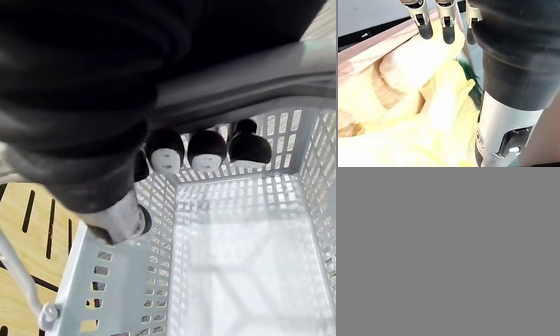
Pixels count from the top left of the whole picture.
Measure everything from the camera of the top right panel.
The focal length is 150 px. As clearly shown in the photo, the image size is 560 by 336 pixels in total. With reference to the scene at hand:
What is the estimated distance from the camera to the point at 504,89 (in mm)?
73

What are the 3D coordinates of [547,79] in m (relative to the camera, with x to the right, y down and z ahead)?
(0.043, -0.002, 0.062)

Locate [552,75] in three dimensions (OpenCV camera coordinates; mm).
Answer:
(43, -3, 60)

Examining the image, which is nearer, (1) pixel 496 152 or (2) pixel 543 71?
(2) pixel 543 71

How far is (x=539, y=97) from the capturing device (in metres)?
0.070

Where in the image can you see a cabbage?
(425, 120)

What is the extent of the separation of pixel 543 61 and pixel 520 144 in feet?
0.200

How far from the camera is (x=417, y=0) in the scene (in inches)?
5.11

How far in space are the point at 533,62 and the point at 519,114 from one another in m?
0.034

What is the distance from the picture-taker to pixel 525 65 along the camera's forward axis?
0.191 ft

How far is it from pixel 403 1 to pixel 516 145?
13.4 centimetres

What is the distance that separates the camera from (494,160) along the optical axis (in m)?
0.107

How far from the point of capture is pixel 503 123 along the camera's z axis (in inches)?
3.38

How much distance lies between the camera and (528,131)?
0.287 feet

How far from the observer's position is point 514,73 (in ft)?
0.212
